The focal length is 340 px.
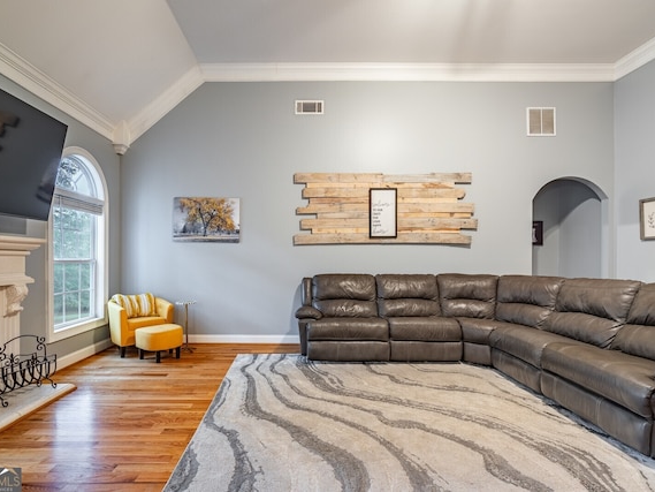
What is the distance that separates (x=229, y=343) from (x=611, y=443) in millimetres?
3931

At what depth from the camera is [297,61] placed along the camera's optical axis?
15.1 feet

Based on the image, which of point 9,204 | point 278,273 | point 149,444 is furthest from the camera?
point 278,273

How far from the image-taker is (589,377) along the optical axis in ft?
7.88

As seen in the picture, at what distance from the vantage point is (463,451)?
2.13 meters

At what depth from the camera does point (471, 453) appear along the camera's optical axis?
2.10 m

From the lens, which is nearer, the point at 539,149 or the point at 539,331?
the point at 539,331

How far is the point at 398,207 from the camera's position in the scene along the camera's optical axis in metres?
4.71

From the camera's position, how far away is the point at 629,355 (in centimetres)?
267

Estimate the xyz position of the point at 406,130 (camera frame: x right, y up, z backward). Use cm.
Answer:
(110, 160, -479)

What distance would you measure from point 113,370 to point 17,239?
1605 mm

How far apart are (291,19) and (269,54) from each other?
78 centimetres

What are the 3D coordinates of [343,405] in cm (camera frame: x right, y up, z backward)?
(13, -127, -274)

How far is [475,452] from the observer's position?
83.3 inches

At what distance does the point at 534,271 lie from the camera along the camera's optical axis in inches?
217

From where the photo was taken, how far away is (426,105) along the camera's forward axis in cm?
480

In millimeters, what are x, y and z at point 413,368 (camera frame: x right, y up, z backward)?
(913, -1297, -3657)

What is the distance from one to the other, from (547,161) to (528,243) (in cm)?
116

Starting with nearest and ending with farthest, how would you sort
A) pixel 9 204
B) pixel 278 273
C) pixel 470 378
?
1. pixel 9 204
2. pixel 470 378
3. pixel 278 273

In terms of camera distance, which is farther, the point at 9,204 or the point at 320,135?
the point at 320,135

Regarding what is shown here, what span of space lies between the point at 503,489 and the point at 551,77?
5.15m

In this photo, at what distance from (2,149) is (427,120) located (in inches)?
181
